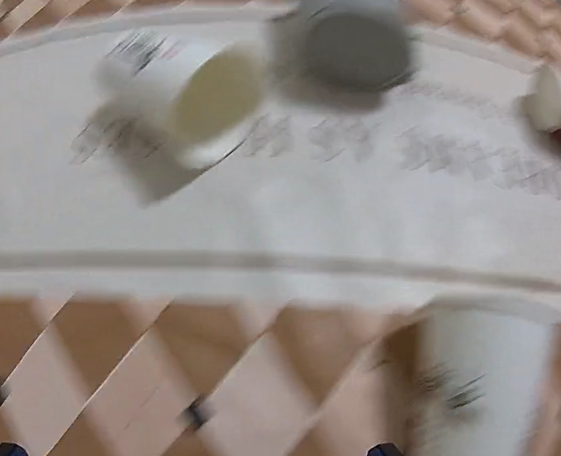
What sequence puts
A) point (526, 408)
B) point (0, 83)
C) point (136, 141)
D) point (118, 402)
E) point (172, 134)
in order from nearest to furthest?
1. point (526, 408)
2. point (118, 402)
3. point (172, 134)
4. point (136, 141)
5. point (0, 83)

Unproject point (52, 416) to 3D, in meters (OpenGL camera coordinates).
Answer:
(-0.125, -0.102, -0.181)

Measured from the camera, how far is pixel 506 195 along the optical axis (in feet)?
0.88

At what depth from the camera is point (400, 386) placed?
0.20 meters

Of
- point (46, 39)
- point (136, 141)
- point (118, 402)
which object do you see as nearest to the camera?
point (118, 402)

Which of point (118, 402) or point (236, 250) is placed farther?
point (236, 250)

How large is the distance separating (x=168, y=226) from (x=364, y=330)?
12.8cm

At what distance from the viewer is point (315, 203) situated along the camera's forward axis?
9.78 inches

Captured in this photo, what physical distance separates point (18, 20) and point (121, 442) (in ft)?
1.43

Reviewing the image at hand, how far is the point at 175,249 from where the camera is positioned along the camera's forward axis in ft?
0.75

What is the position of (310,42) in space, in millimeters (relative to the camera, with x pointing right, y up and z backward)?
(25, 125, -253)

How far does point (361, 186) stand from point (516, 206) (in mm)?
123

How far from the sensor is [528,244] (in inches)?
9.93

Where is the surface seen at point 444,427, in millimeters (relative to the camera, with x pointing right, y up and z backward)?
(85, -90, -170)

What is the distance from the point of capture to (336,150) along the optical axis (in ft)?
0.88

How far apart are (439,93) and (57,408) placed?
35.1 cm

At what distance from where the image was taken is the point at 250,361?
0.672 ft

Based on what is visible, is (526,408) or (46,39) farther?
(46,39)

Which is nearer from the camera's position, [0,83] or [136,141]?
[136,141]

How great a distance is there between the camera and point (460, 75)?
0.32m

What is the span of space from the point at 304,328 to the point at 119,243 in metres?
0.12

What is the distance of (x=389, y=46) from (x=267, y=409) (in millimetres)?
237

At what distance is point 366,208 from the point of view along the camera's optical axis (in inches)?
9.84
